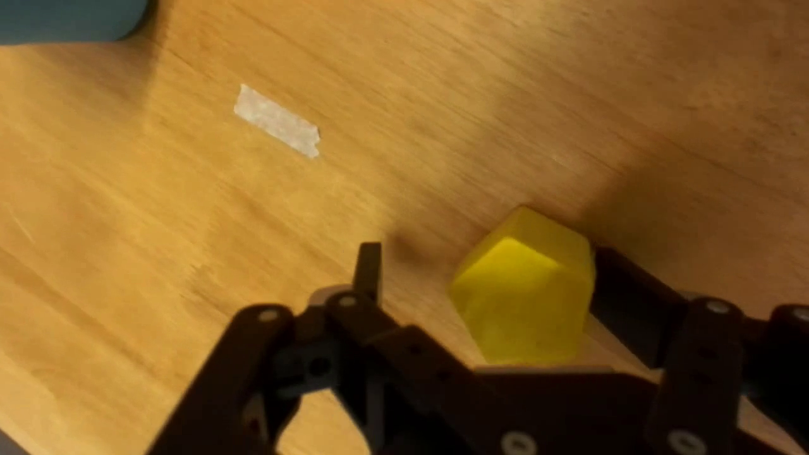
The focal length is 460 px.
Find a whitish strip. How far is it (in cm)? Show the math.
Location: (277, 120)
Edges: (237, 98), (317, 145)
Apparent span = sqrt((317 - 237)^2 + (145 - 98)^2) = 93 px
Physical span: about 4.2 cm
Depth = focal length * physical span / apparent span = 460 * 4.2 / 93 = 20.8 cm
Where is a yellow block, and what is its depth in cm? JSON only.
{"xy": [528, 296], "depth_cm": 14.0}
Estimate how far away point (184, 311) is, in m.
0.24
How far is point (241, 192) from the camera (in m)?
0.22
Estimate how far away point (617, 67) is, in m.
0.15
